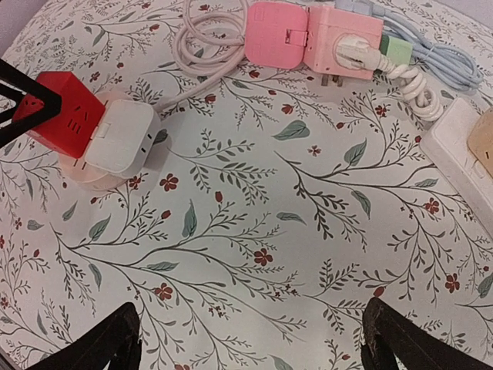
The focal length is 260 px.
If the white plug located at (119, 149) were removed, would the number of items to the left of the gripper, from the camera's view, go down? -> yes
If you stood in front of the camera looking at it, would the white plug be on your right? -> yes
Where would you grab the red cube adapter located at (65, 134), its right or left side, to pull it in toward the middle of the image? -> right
